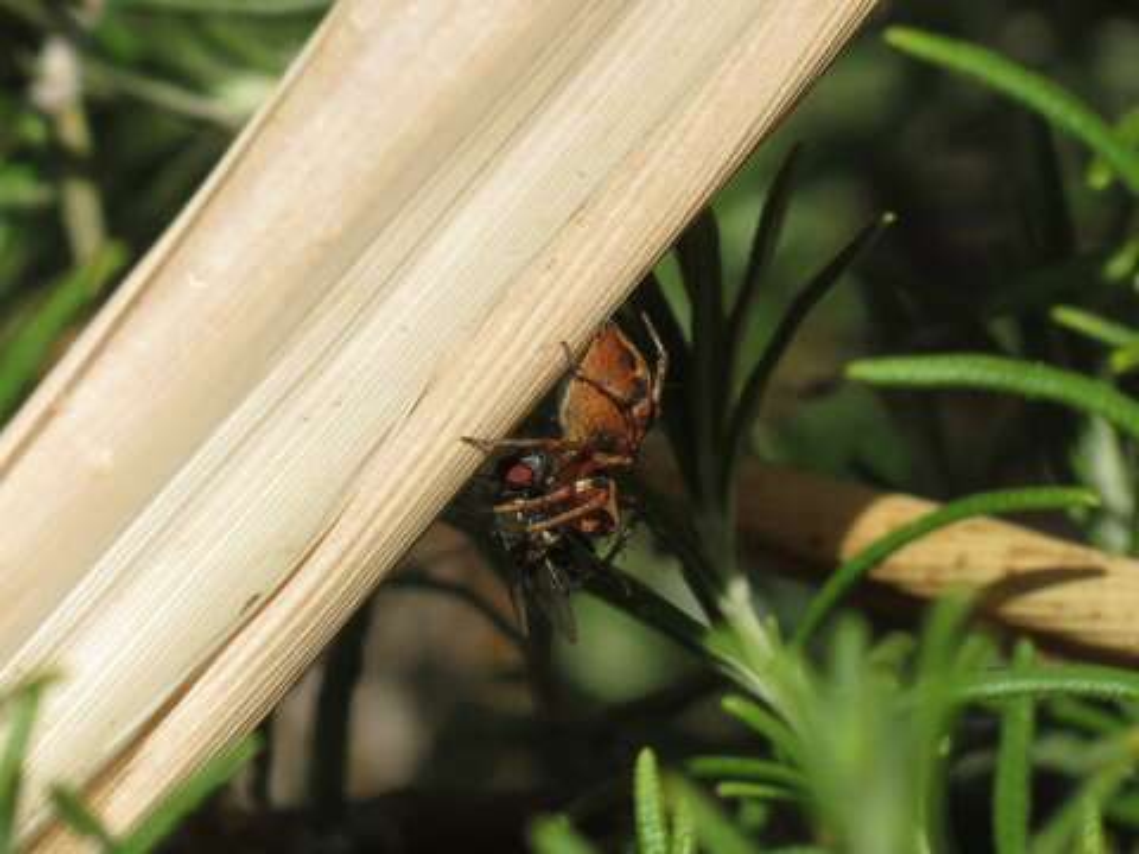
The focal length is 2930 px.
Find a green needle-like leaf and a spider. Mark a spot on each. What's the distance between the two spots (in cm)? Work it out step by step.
Green needle-like leaf: pixel (928, 527), depth ~ 14.5 cm
Spider: pixel (575, 473), depth ~ 15.0 cm
Gap across the image ~ 1.8 cm
Depth gap = 15.0 - 14.5 = 0.5 cm
Total distance = sqrt(gap across the image**2 + depth gap**2) = sqrt(1.8**2 + 0.5**2) = 1.9 cm
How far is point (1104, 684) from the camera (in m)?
0.14
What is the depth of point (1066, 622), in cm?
15.0
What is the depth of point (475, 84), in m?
0.13
